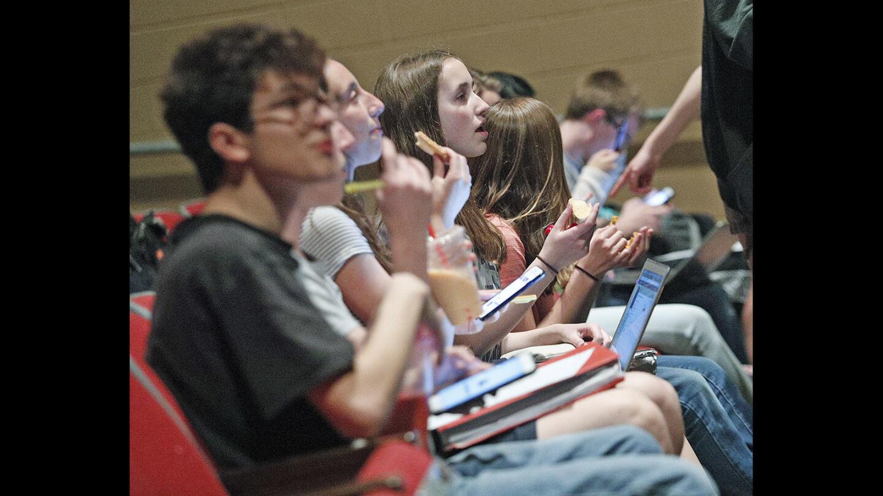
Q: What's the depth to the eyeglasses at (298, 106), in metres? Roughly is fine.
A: 1.67 metres
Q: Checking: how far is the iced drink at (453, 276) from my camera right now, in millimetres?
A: 1851 millimetres
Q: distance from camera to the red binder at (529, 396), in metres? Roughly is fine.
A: 1.92 metres
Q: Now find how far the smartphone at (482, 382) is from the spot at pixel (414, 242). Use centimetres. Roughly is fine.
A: 25 centimetres
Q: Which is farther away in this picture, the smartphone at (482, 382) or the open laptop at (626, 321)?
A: the open laptop
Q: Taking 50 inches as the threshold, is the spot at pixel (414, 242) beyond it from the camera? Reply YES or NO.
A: YES
